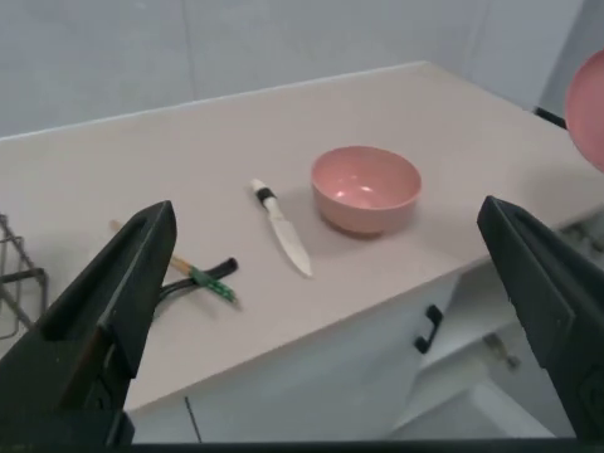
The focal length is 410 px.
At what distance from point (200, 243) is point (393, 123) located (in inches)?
19.23

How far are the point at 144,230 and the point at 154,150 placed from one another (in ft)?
2.102

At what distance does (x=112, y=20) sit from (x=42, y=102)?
0.182 metres

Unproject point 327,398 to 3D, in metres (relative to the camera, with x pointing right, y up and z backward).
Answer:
(0.040, -0.269, -0.642)

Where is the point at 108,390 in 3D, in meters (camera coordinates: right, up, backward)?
(-0.038, -0.033, -0.081)

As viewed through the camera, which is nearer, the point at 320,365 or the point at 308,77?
the point at 320,365

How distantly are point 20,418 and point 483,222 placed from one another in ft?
0.408

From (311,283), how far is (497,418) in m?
0.972

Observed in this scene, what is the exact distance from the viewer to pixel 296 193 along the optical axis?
624 mm

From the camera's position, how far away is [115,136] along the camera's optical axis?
730 millimetres

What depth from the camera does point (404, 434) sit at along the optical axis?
1110mm

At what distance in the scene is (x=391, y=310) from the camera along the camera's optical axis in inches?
21.28

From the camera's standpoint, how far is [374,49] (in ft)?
3.286

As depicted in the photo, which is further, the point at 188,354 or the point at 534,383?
the point at 534,383

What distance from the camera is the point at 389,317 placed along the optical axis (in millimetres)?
554

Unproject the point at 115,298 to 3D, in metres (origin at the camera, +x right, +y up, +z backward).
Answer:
(-0.040, -0.015, -0.087)

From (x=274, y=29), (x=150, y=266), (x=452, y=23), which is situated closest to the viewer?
(x=150, y=266)

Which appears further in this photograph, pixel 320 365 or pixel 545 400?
pixel 545 400

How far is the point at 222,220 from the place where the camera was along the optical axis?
0.565 meters

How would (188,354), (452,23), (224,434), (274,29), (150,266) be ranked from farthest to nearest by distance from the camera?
(452,23) > (274,29) > (224,434) > (188,354) > (150,266)

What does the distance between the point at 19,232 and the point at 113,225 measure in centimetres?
11.9

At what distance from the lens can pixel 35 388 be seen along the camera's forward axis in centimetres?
6.7

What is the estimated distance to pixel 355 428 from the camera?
86.2 cm
